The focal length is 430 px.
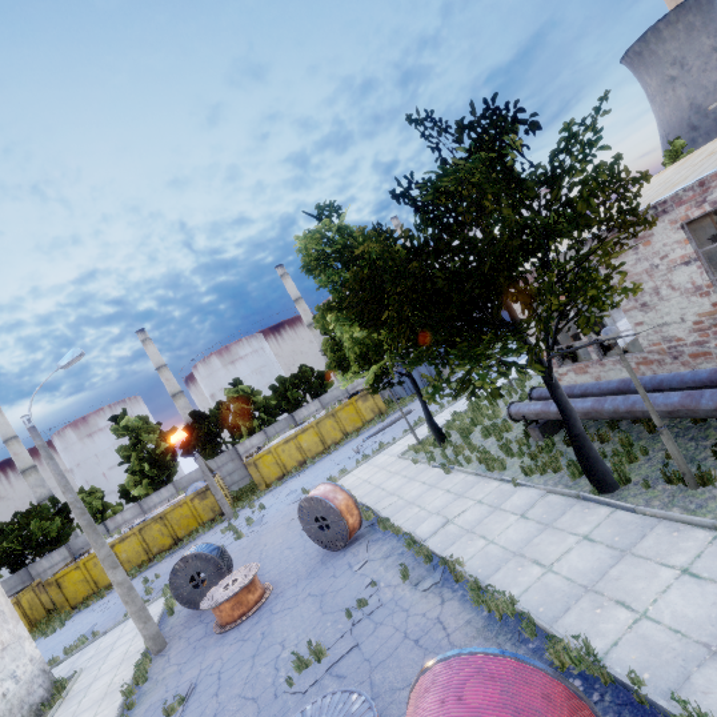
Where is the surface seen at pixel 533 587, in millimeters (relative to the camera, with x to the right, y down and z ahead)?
(3244, 4231, 7764)

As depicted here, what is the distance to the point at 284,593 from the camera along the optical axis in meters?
13.3

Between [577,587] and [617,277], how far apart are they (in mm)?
8885

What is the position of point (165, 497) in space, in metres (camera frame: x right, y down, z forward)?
(-16.41, 11.95, 36.88)

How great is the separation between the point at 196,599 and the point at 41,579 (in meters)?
27.3

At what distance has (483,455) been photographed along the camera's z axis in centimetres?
1448

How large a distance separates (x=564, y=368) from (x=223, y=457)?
3109cm

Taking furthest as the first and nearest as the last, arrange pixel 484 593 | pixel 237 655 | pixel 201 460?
1. pixel 201 460
2. pixel 237 655
3. pixel 484 593

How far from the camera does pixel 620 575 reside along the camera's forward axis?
694cm

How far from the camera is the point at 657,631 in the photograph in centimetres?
572

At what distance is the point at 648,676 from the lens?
5.24 meters

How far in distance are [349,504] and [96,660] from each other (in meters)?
12.4

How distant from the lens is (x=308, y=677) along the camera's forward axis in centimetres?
879

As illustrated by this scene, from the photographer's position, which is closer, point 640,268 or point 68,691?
point 640,268

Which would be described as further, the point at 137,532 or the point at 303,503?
the point at 137,532

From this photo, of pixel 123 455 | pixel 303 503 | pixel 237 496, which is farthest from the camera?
pixel 123 455

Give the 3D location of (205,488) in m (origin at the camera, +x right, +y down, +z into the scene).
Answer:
(-10.95, 9.40, 31.00)

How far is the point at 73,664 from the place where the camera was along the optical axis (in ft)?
58.7

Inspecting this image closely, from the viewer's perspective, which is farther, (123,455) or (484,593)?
(123,455)

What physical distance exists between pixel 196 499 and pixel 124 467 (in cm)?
3935

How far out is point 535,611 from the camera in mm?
7219

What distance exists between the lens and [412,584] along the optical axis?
9935 mm

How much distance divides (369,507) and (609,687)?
10.5 meters
